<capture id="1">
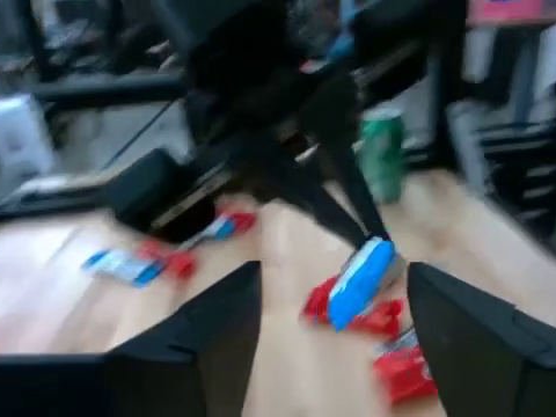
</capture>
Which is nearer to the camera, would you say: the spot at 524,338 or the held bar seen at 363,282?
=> the spot at 524,338
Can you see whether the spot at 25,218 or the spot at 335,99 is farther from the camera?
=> the spot at 25,218
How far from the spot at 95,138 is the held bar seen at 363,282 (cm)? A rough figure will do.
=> 446 centimeters
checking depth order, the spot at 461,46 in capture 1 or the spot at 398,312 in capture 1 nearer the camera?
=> the spot at 398,312 in capture 1
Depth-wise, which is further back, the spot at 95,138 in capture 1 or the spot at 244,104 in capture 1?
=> the spot at 95,138 in capture 1
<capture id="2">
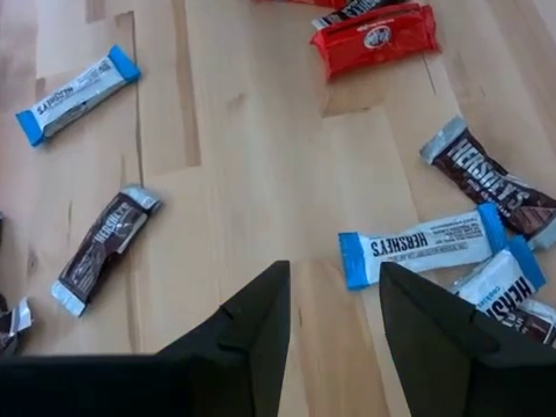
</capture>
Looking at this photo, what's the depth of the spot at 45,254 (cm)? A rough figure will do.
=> 27 centimeters
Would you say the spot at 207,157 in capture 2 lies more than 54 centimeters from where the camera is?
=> no
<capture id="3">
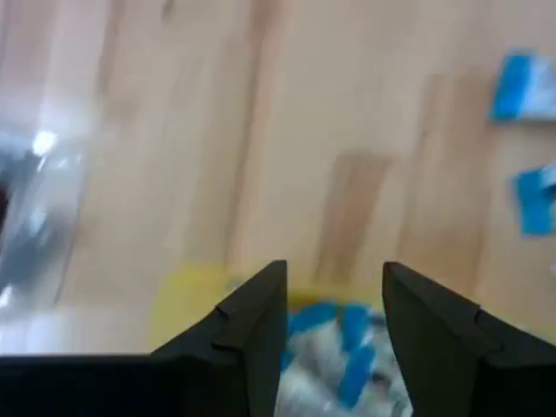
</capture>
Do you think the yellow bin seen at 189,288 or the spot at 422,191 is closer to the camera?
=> the spot at 422,191
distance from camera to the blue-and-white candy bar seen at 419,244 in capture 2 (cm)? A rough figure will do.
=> 20 centimeters
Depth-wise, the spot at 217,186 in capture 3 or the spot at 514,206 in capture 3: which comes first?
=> the spot at 514,206 in capture 3
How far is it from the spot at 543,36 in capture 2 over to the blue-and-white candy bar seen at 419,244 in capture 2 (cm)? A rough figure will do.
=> 18 centimeters
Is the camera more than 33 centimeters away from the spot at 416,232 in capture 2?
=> no
